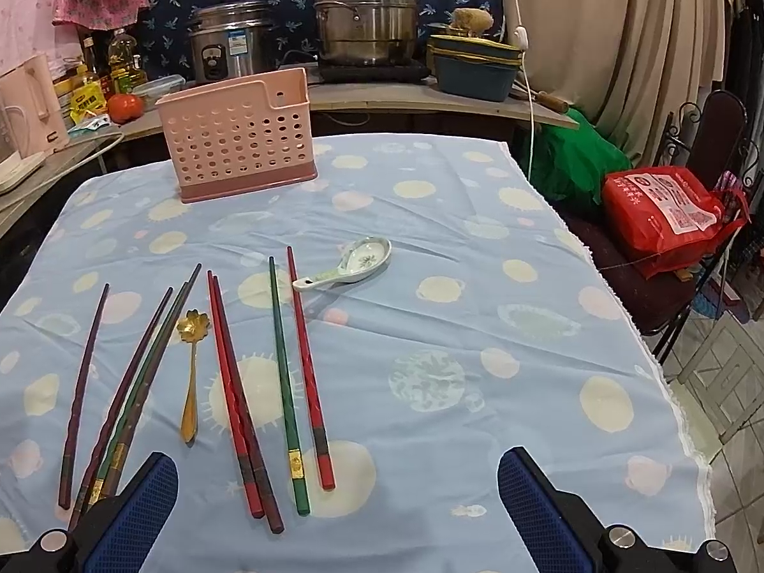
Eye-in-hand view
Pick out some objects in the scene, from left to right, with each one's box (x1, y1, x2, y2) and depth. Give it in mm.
- red chopstick: [57, 284, 110, 510], 216 mm
- dark brown chopstick: [70, 287, 173, 530], 209 mm
- red tomato: [107, 94, 145, 124], 745 mm
- pink plastic basket: [156, 68, 318, 202], 421 mm
- gold spoon: [177, 309, 210, 447], 306 mm
- red chopstick: [207, 270, 265, 519], 204 mm
- red chopstick: [211, 277, 284, 534], 219 mm
- green chopstick: [269, 257, 311, 516], 206 mm
- red chopstick: [287, 246, 335, 490], 225 mm
- white ceramic spoon: [291, 237, 392, 292], 357 mm
- green plastic bag: [531, 108, 633, 214], 814 mm

